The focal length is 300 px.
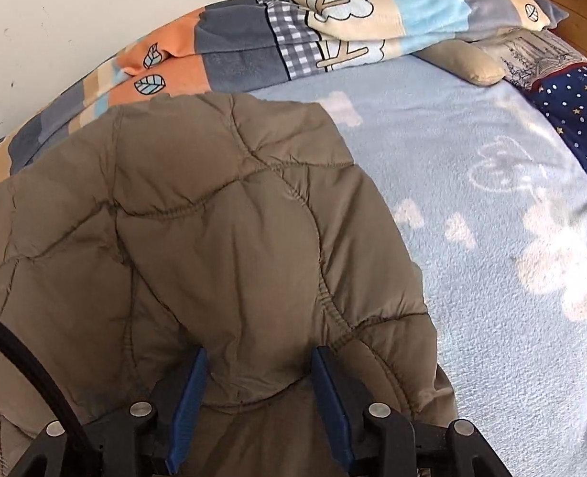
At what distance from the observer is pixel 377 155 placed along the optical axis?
0.285 meters

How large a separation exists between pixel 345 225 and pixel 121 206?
0.103 m

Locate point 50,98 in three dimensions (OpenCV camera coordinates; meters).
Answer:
(-0.784, -0.523, 0.654)

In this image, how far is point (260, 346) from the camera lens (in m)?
0.103

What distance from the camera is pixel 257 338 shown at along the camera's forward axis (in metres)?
0.103

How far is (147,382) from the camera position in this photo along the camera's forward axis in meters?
0.098

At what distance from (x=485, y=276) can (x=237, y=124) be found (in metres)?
0.192

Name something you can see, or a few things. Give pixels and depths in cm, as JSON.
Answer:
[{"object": "jacket", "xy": [214, 215], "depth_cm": 11.9}]

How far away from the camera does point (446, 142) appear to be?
28.5 cm

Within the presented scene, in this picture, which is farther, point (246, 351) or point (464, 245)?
point (464, 245)

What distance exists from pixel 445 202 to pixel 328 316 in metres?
0.179

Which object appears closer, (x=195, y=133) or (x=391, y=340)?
(x=391, y=340)

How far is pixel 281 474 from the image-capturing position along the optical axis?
79 mm

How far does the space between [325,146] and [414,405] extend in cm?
13.2

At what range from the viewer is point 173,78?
1.277 ft

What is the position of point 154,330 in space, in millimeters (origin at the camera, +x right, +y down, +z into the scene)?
(-57, 37, 106)

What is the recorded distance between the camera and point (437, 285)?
186 mm

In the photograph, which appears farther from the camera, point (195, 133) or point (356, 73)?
point (356, 73)
